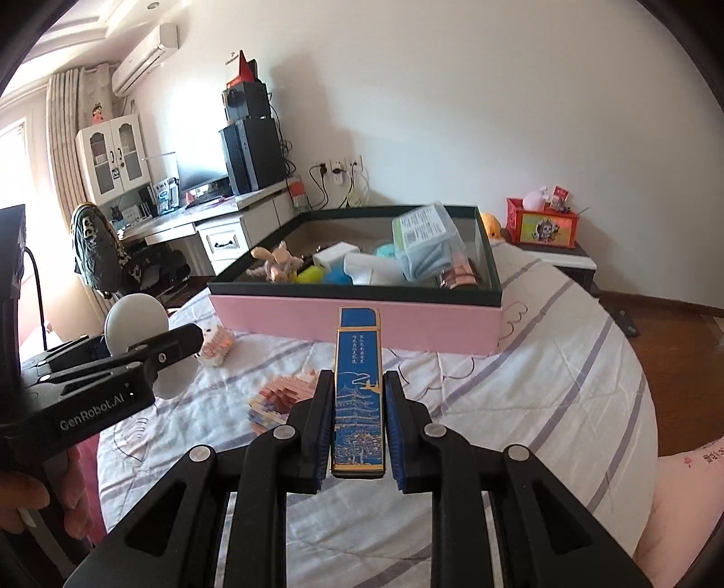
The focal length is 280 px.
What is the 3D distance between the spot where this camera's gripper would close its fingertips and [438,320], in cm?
9.7

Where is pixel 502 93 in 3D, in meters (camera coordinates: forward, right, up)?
(0.859, 0.674, 0.999)

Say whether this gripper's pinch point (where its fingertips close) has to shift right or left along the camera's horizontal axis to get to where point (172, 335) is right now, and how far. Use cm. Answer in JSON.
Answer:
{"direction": "left", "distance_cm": 10.4}

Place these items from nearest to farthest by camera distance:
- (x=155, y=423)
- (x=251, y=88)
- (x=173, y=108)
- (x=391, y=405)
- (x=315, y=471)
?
(x=315, y=471) < (x=391, y=405) < (x=155, y=423) < (x=251, y=88) < (x=173, y=108)

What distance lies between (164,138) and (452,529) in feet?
8.109

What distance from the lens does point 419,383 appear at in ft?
0.636

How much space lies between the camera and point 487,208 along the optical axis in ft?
3.983

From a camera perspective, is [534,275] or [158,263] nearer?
[534,275]

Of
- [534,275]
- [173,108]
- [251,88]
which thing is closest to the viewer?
[534,275]

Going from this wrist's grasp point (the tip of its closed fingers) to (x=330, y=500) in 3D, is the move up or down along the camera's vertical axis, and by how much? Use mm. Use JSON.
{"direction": "down", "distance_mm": 71}

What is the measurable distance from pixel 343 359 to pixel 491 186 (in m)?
1.373

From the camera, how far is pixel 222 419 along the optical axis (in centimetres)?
18.5

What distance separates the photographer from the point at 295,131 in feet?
4.116

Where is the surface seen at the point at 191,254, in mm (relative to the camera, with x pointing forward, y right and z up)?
(2078, -1426, 480)

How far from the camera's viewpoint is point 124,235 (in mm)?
1460

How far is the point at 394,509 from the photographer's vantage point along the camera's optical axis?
0.121 m

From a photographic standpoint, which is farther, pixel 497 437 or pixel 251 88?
pixel 251 88

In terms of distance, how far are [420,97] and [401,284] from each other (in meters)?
1.256

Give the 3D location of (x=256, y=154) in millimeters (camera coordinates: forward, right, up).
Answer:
(1103, -469, 731)

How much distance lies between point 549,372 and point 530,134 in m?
1.335

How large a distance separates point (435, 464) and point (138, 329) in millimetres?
155

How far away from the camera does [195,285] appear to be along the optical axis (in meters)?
2.089

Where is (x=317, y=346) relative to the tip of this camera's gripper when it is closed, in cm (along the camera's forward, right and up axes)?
(11.5, -3.5, 0.4)

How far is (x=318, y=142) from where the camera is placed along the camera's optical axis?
4.150ft

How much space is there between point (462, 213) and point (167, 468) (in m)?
0.439

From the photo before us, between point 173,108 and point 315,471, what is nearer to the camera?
point 315,471

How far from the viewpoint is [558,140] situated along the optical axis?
88.4 centimetres
